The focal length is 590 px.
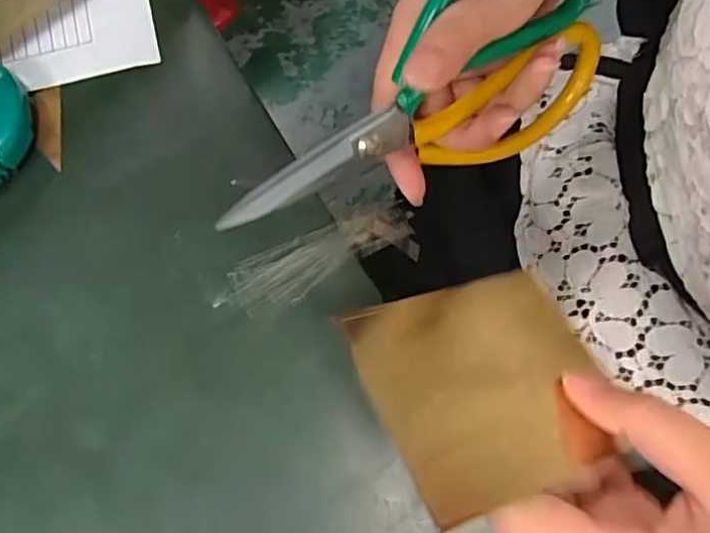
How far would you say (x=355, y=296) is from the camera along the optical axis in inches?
11.19

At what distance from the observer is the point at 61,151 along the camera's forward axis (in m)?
0.290

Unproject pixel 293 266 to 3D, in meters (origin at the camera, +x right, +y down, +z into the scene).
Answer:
(-0.030, 0.000, 0.285)

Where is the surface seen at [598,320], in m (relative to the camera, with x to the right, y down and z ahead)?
(0.139, 0.031, 0.351)

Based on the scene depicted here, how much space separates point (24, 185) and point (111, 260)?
61 mm

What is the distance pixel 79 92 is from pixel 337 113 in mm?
815

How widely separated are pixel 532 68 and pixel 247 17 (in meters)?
0.950

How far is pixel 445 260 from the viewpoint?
0.404m

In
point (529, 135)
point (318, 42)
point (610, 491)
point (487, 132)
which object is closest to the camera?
point (610, 491)

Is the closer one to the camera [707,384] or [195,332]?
[195,332]

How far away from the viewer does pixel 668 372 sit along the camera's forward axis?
33.8 centimetres

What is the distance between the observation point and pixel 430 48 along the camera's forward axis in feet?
0.741

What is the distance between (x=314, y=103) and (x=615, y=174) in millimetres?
809

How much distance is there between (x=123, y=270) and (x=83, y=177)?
0.178 ft

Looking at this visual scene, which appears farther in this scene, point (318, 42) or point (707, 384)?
point (318, 42)

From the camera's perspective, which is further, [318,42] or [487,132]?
[318,42]

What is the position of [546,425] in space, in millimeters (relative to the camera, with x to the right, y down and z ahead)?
(101, 85, 326)

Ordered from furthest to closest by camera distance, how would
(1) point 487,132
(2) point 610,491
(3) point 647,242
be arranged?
(3) point 647,242
(1) point 487,132
(2) point 610,491

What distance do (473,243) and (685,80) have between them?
0.178 meters

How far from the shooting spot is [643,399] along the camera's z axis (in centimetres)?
21.1

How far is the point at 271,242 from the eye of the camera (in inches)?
11.34

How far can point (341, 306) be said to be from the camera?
0.284m

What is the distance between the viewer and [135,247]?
282mm
